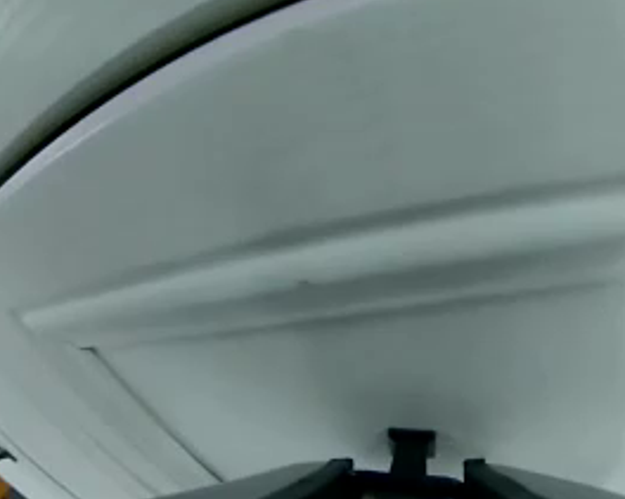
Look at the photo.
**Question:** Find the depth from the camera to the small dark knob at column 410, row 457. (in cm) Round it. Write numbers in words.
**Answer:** ten centimetres

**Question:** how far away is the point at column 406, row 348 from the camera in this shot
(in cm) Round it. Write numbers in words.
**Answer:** eight centimetres

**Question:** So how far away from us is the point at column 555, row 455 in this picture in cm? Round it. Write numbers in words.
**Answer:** eight centimetres

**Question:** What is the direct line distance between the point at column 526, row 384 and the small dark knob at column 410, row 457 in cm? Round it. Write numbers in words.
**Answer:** five centimetres

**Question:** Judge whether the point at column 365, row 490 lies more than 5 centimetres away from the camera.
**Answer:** yes

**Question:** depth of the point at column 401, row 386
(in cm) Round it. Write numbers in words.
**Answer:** nine centimetres

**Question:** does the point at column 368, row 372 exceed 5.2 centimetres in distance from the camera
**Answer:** yes

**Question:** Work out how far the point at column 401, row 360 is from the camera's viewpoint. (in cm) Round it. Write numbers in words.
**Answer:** eight centimetres

